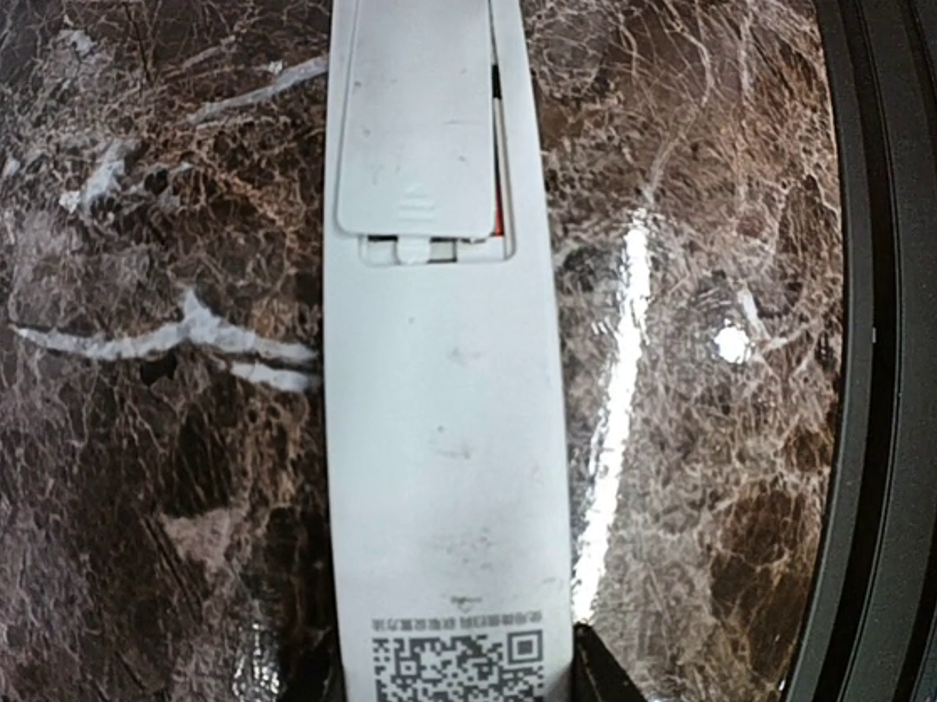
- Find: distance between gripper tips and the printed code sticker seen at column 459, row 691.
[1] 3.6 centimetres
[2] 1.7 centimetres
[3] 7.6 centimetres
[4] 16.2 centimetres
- [2] 1.7 centimetres
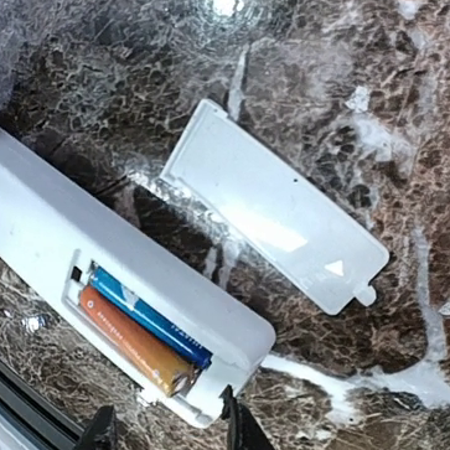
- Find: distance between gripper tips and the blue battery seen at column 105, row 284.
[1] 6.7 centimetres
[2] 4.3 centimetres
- [2] 4.3 centimetres
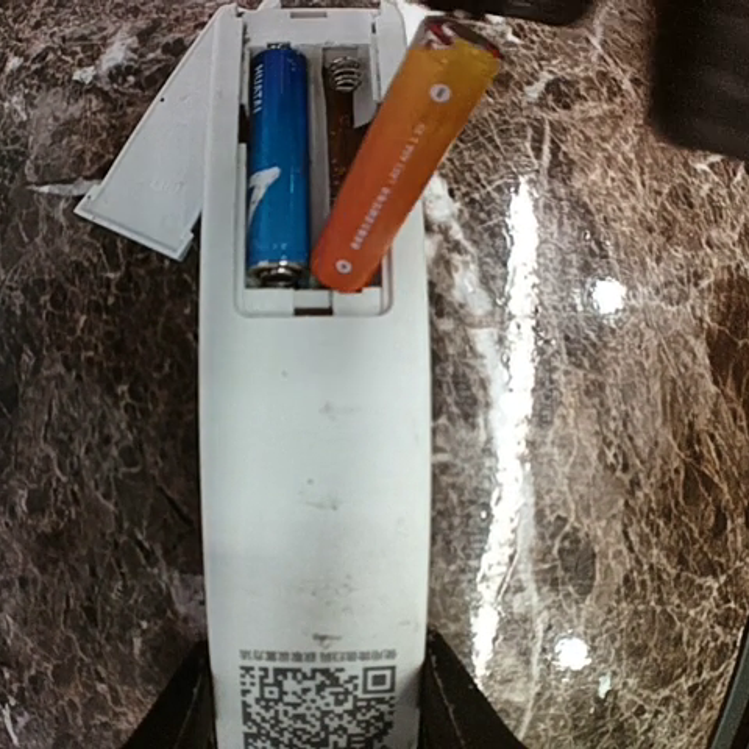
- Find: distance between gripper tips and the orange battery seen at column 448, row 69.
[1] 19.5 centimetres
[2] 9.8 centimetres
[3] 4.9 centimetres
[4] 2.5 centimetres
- [2] 9.8 centimetres
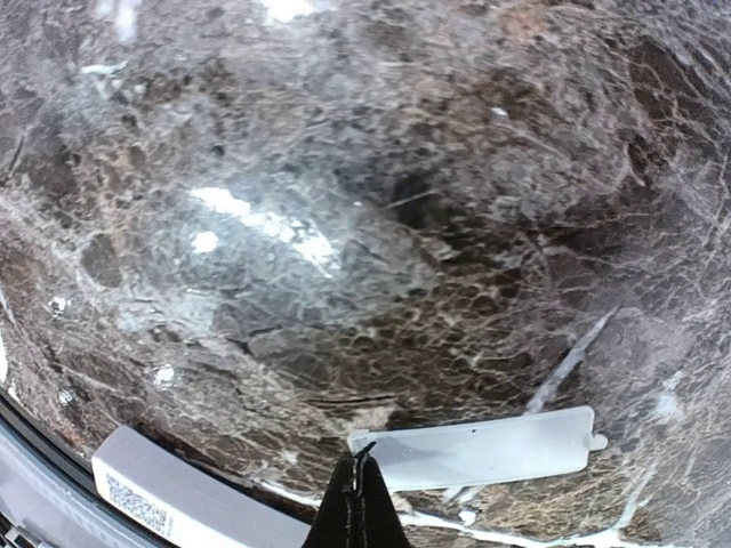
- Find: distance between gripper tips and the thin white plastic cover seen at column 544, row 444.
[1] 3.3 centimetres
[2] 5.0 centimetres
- [2] 5.0 centimetres
